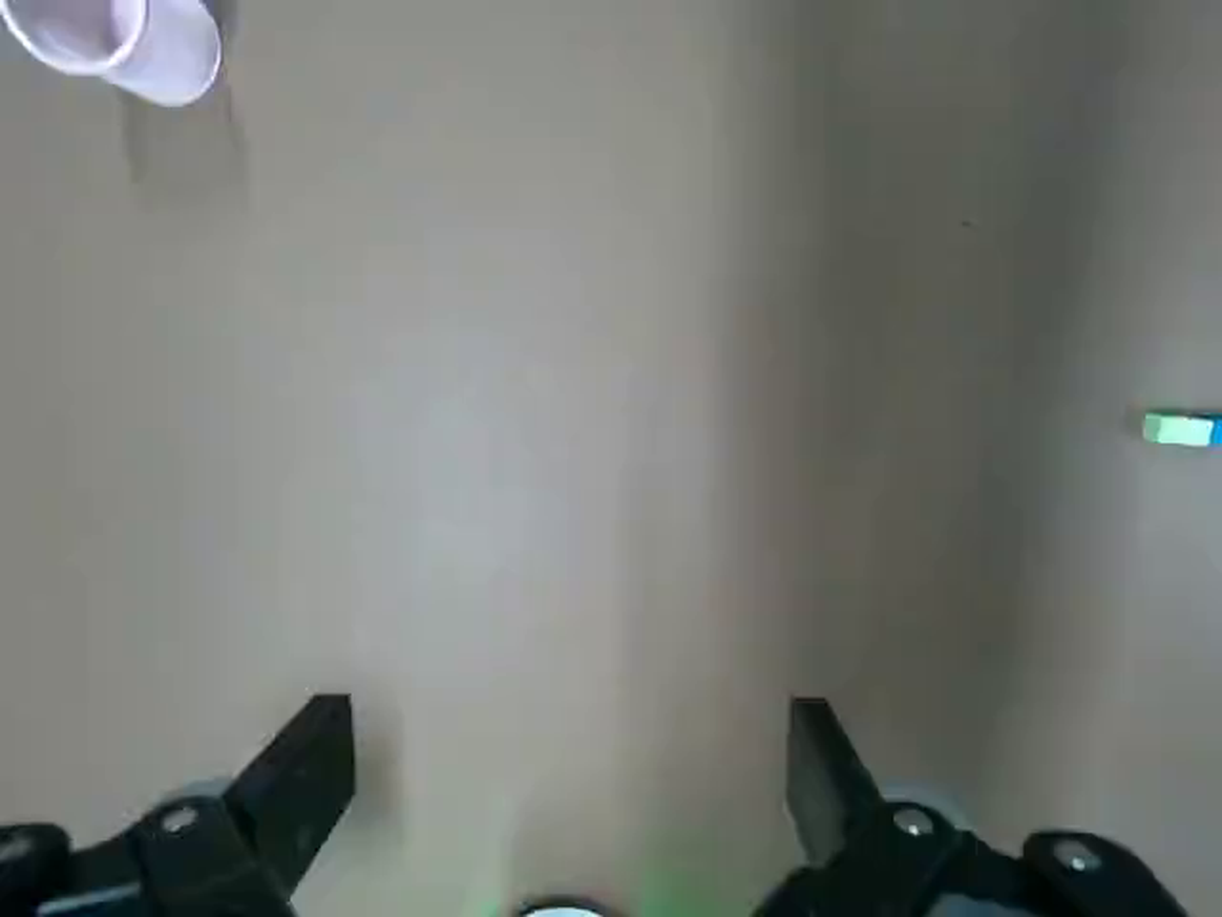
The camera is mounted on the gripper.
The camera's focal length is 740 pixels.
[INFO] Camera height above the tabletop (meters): 0.595
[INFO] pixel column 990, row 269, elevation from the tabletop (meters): 0.000
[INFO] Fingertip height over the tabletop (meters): 0.455
